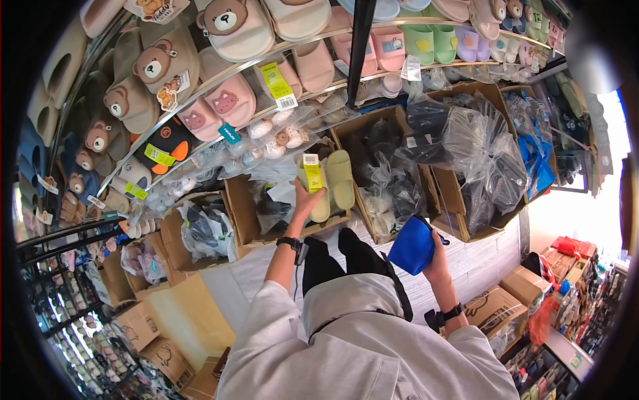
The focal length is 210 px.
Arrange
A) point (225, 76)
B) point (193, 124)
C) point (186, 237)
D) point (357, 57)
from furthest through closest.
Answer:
point (186, 237)
point (193, 124)
point (357, 57)
point (225, 76)

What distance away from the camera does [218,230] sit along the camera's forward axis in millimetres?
930

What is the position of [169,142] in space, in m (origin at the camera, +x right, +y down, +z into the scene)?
(-0.485, -0.196, 0.486)

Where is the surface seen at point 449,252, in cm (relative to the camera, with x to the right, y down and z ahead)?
(110.9, 41.0, 151.5)

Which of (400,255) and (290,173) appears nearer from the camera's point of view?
(400,255)

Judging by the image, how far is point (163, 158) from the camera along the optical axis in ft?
1.65

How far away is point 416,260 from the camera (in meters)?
0.48

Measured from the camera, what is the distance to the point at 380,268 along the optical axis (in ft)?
2.25

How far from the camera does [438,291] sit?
16.73 inches

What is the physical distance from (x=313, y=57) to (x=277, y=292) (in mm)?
581

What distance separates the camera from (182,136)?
50.4 centimetres

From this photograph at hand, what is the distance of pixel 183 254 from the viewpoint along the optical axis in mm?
1154

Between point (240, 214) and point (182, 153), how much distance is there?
521mm

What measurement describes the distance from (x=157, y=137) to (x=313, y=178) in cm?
55.2

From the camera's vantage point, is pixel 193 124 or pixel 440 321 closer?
pixel 440 321

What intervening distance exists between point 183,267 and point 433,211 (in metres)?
1.56

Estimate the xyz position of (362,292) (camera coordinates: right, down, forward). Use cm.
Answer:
(10.3, 23.3, 50.4)

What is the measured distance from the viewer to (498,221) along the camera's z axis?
711mm

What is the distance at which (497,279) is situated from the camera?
1.46 m

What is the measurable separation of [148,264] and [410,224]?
1.54 metres

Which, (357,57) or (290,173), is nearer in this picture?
(357,57)

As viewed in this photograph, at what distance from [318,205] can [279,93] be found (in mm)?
413

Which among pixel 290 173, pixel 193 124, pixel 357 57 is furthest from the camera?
pixel 290 173
